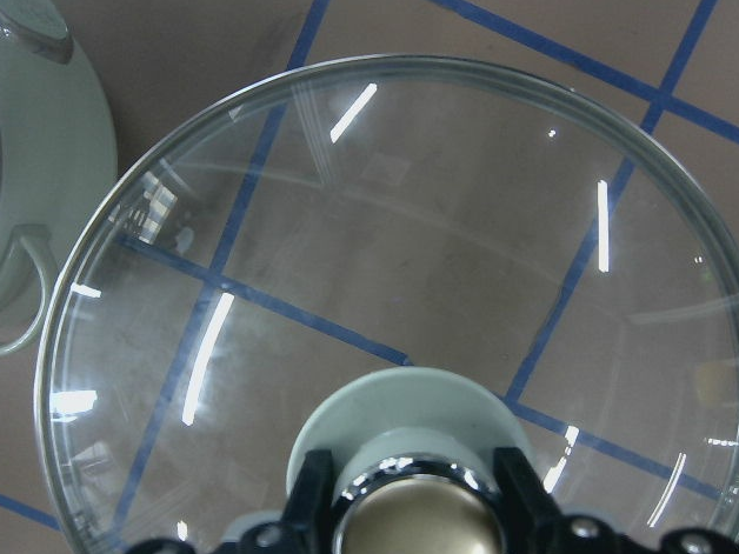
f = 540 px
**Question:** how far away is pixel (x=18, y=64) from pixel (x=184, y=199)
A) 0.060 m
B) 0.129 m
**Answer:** B) 0.129 m

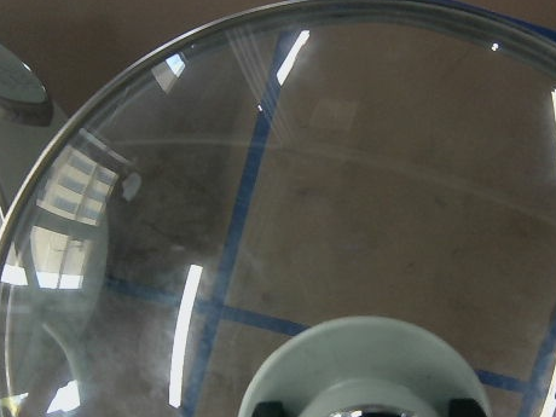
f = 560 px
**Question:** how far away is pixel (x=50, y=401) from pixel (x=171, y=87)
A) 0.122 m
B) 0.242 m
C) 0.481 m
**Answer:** A) 0.122 m

